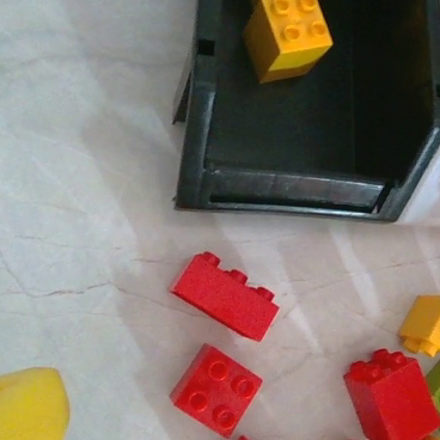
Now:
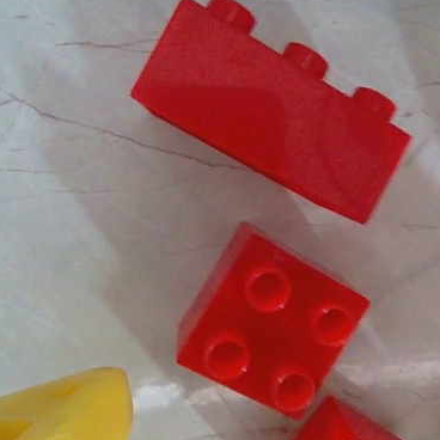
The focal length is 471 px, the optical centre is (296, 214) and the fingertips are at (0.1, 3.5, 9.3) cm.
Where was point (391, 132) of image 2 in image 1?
[271, 305]
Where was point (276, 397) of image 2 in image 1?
[218, 422]
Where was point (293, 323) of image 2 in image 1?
[229, 386]
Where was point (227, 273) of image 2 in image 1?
[200, 364]
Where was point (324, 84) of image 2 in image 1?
[245, 286]
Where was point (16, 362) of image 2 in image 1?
[86, 411]
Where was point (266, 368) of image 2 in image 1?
[215, 408]
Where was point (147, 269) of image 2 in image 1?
[157, 365]
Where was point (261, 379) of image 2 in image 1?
[212, 413]
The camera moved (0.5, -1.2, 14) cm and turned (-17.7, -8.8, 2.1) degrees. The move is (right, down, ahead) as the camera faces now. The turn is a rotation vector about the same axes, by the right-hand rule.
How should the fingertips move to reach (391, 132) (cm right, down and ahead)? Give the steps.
Match in image 1: (271, 305)
Lens distortion: too large to triangulate
Depth ≈ 8.7 cm
Right of the camera = (x − centre x) × depth ÷ focal length = (391 − 296) × 8.7 ÷ 471 = 1.8 cm
Down from the camera = (y − centre y) × depth ÷ focal length = (132 − 214) × 8.7 ÷ 471 = -1.5 cm
Offset = (right, down, depth) − fingertips = (1.8, -1.5, 8.7) − (0.1, 3.5, 9.3) = (1.7, -5.0, -0.6) cm
Would closing now pinch that exact spot? no
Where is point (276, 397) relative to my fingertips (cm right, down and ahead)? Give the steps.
Match in image 1: (218, 422)
Lens distortion: small
Corrected for the turn = (218, 422) rotated by (17.7, 8.8, -2.1) degrees = (299, 264)
Disparity in y = 264 − 397 = -133 px
Pixels from centre = 264 − 214 = 50 px
Depth = (focal length × move down − pixels from centre × move ahead) ÷ disparity = (471 × (-1.2) − 50 × 14) ÷ (-133) = (-565.2 − 700) ÷ (-133) = -1265.2 ÷ (-133) = 9.5 cm
Right of the camera = (x − centre x) × depth ÷ focal length = (276 − 296) × 9.5 ÷ 471 = -0.4 cm
Down from the camera = (y − centre y) × depth ÷ focal length = (397 − 214) × 9.5 ÷ 471 = 3.7 cm
Offset = (right, down, depth) − fingertips = (-0.4, 3.7, 9.5) − (0.1, 3.5, 9.3) = (-0.5, 0.2, 0.2) cm
Would closing now pinch that exact spot? yes
